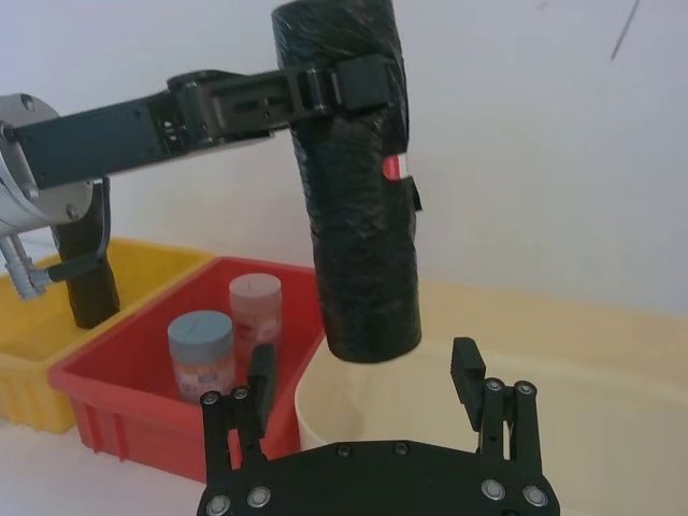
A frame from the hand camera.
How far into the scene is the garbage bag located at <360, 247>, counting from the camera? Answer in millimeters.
about 186 mm
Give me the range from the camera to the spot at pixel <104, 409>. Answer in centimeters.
about 27.2 cm
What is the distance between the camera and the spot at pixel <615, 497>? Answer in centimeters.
about 30.4 cm
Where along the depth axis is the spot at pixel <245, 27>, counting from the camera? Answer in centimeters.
about 46.8 cm
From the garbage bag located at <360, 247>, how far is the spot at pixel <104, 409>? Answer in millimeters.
about 211 mm
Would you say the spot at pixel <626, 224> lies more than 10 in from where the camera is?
yes
